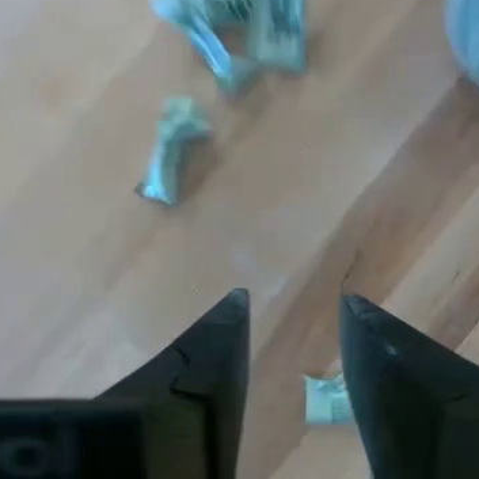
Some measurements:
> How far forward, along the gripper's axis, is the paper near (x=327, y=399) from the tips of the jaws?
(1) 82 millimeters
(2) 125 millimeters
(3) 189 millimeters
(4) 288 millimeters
(1)
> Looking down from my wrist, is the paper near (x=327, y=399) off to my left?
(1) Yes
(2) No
(2)
